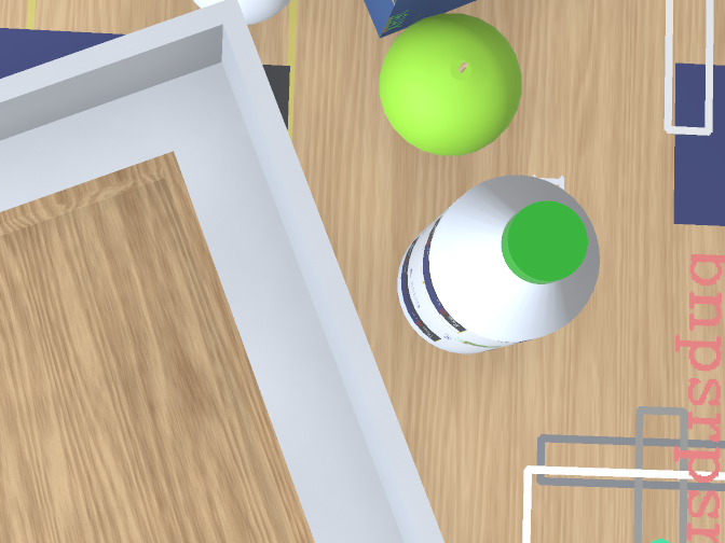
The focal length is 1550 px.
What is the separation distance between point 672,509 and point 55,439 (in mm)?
311

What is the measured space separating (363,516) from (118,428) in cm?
17.0

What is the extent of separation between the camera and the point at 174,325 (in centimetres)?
63.4

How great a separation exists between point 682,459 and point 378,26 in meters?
0.257

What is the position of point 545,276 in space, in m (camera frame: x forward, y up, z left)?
(0.571, -0.002, -0.067)

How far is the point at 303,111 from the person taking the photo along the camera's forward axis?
75.4 cm

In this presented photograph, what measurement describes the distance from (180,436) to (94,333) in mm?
68

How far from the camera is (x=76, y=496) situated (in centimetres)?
59.0

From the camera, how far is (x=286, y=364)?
0.738m

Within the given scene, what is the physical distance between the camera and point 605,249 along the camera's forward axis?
762 mm

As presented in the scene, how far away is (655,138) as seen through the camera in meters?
0.770

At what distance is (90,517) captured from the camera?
58.3cm

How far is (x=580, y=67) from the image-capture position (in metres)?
0.770

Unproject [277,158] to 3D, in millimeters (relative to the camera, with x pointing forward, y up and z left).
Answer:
(675, 49, 37)

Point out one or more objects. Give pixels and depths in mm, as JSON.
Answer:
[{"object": "bottle", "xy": [500, 266], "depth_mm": 594}]
